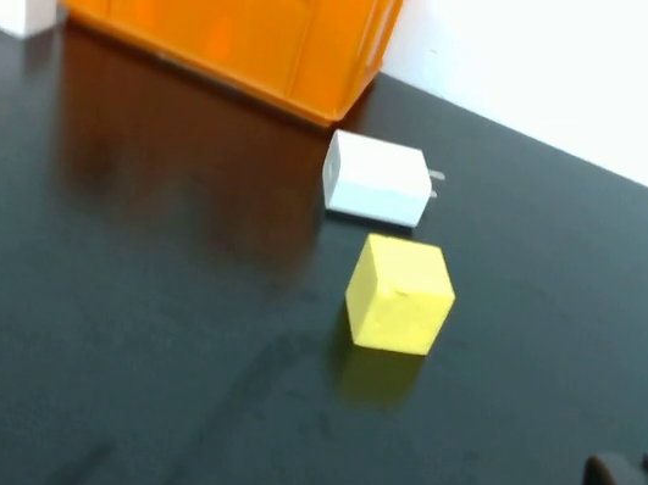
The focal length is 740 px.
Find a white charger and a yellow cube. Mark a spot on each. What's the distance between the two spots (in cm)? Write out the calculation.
White charger: at (375, 179), depth ≈ 39.9 cm
Yellow cube: at (399, 291), depth ≈ 31.5 cm
Gap across the image ≈ 6.3 cm
Depth gap = 39.9 - 31.5 = 8.4 cm
Straight-line distance = √(gap across the image² + depth gap²) = √(6.3² + 8.4²) = 10.5 cm
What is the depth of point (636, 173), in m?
0.58
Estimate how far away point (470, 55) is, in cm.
56.3
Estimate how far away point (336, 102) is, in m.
0.47
